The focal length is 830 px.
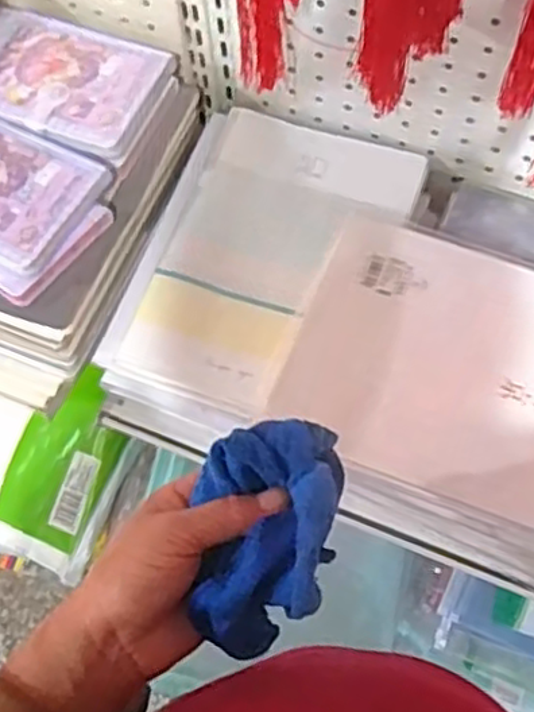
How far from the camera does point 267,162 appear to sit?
0.71 m

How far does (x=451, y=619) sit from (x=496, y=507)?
0.31 metres

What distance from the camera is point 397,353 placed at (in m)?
0.58

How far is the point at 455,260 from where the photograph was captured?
0.60 meters

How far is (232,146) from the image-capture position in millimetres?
719

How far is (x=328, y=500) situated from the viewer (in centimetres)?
40.4

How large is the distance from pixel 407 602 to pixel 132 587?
0.47 metres

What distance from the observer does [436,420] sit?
0.56 m

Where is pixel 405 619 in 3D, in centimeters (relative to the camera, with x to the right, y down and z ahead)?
(13.4, 25.7, 79.2)

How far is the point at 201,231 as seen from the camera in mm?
690

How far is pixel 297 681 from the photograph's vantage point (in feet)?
1.42

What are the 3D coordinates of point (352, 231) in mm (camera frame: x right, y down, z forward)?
(63, -90, 615)

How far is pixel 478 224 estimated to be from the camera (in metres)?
0.68

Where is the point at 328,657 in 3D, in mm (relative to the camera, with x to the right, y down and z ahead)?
(37, 183, 492)

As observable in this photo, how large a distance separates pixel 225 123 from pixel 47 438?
37.5 centimetres

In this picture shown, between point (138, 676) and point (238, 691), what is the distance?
0.175 ft
